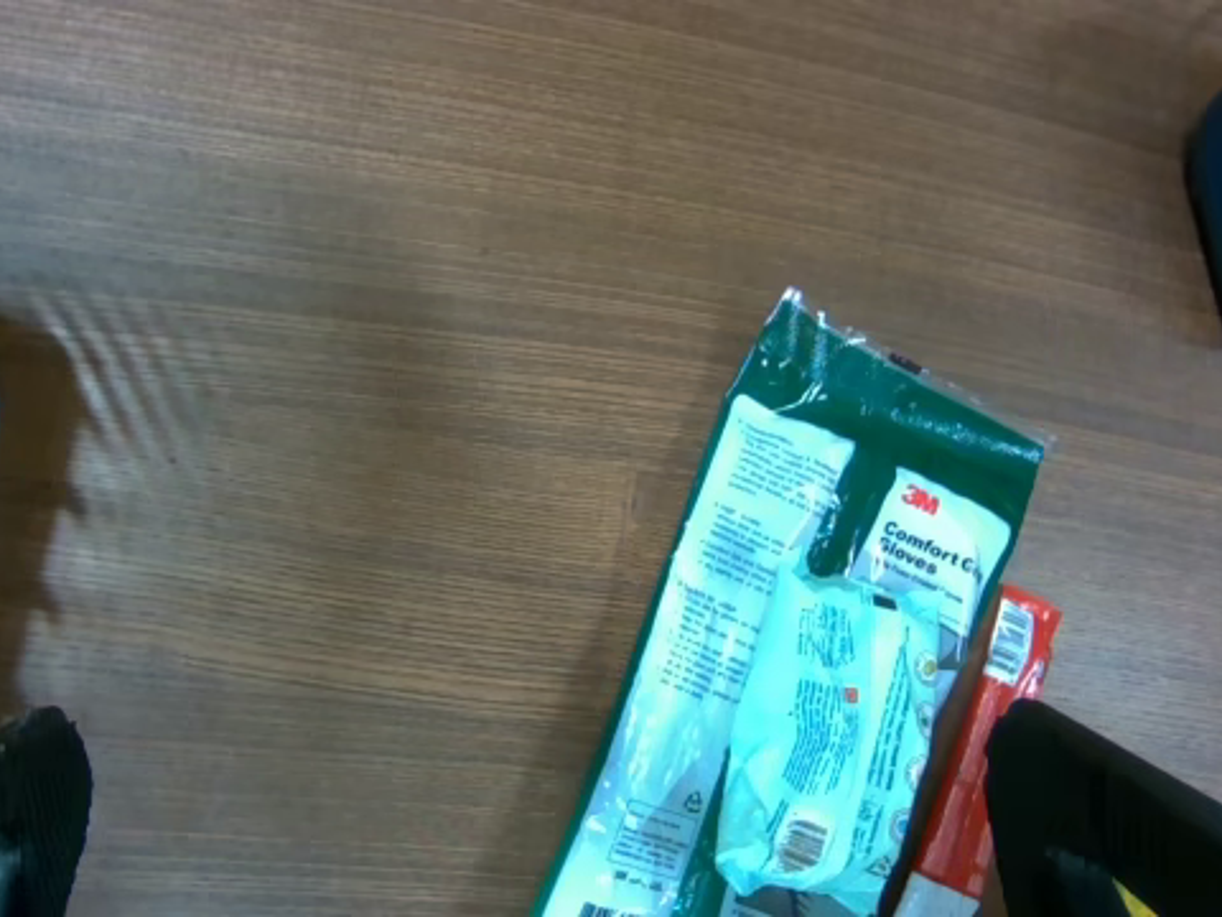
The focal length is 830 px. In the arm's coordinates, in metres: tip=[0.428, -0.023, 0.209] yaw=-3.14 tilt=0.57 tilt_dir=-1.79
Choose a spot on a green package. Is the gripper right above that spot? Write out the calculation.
Green package: pixel (864, 467)
Going straight down, the gripper lands at: (470, 607)
Gap right in the image ≈ 0.152 m
Gap up in the image ≈ 0.056 m
Image right, in the arm's axes = (cos(yaw), sin(yaw)) = (cos(-3.14), sin(-3.14)) = (-1.000, -0.002)
Image up, in the arm's axes = (-sin(yaw), cos(yaw)) = (0.002, -1.000)
Move = gap right × image right + gap up × image up = 0.152 × (-1.000, -0.002) + 0.056 × (0.002, -1.000) = (-0.152, -0.056) m
Target = tip + move = (0.428, -0.023) + (-0.152, -0.056) = (0.276, -0.079) m
Length of the move = √((-0.152)² + (-0.056)²) = 0.162 m
Lined up (within 0.02 m)? 0.162 ≥ 0.02, so no
